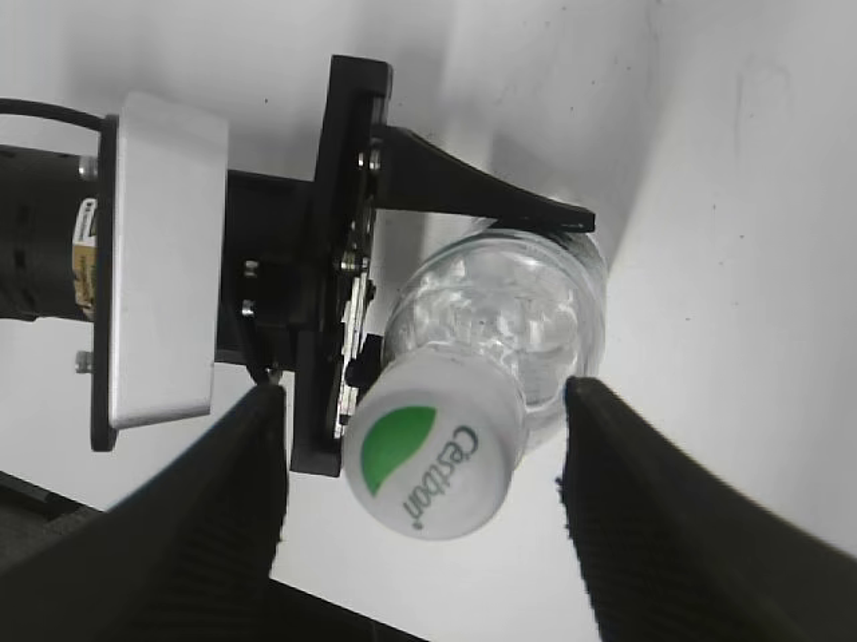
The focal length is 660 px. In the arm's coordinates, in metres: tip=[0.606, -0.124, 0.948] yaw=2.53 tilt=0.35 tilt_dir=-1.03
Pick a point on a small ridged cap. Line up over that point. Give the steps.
Small ridged cap: at (433, 460)
Where the gripper would land: (425, 433)
Error right in the image ~ 0.004 m
Error up in the image ~ -0.001 m
Image right, in the arm's axes = (cos(yaw), sin(yaw)) = (cos(2.53), sin(2.53)) = (-0.819, 0.574)
Image up, in the arm's axes = (-sin(yaw), cos(yaw)) = (-0.574, -0.819)
Move = error right * image right + error up * image up = 0.004 * (-0.819, 0.574) + (-0.001) * (-0.574, -0.819) = (-0.003, 0.003) m
Target = tip + move = (0.606, -0.124) + (-0.003, 0.003) = (0.603, -0.121) m
Length of the move = sqrt((-0.003)**2 + 0.003**2) = 0.004 m
Lined up already (within 0.02 m)? 0.004 < 0.02, so yes
